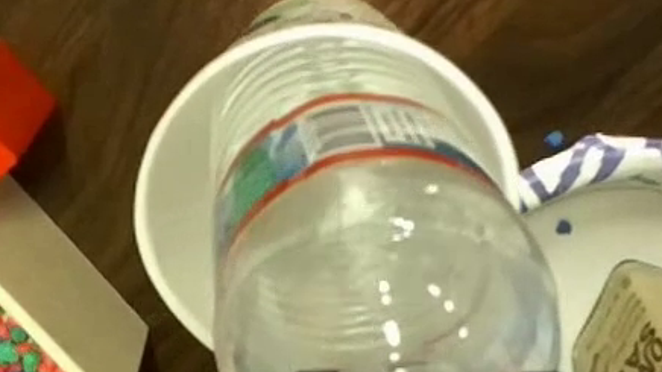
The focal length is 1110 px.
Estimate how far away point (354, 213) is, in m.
0.194
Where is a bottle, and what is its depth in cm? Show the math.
Pixel: (380, 264)
Edges: (216, 282), (551, 282)
Size in pixels = 551 − 216 = 335 px
True size ≈ 6.2 cm
Distance from the camera = focal length × true size ÷ size in pixels = 1110 × 6.2 ÷ 335 = 20.5 cm
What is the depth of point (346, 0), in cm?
33.5
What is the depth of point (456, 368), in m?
0.178
